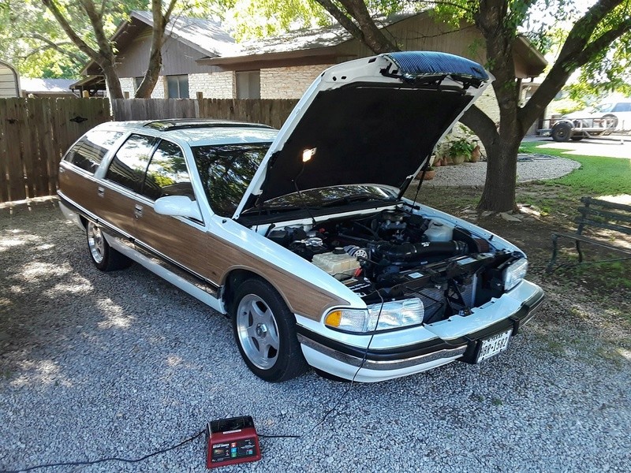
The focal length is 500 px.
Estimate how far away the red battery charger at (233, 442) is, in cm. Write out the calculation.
Endpoints: (206, 444), (259, 444)
Actual span ~ 29.4 cm
Apparent span = 259 - 206 = 53 px
Distance = focal length * actual span / apparent span = 500 * 29.4 / 53 = 277.4 cm
